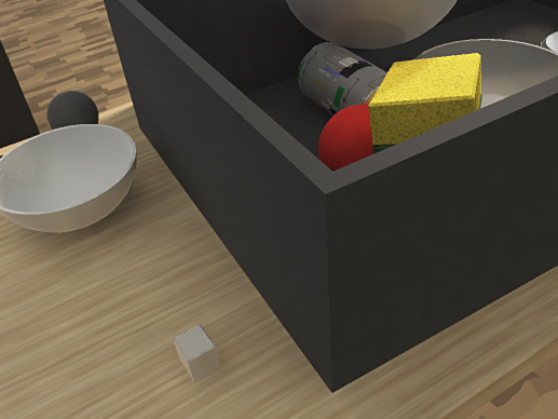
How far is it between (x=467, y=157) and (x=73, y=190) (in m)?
0.400

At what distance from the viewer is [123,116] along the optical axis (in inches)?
26.17

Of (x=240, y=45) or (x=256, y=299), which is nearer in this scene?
(x=256, y=299)

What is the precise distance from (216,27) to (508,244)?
0.391 m

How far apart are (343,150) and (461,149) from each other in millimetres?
183

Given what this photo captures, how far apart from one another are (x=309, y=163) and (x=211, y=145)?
0.455ft

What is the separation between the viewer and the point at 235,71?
0.648 m

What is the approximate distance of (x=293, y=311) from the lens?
1.226 ft

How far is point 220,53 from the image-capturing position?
24.60 inches

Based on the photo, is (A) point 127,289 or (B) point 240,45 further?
(B) point 240,45

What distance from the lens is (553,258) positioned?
0.423m

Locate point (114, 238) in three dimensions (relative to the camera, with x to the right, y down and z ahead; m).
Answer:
(-0.150, 0.026, 0.498)

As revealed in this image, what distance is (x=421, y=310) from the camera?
0.365 metres

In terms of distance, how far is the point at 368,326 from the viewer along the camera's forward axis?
34.2cm

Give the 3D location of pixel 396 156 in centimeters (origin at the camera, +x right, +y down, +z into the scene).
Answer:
(5.7, -2.6, 27.3)

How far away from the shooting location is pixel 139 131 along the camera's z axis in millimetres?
635
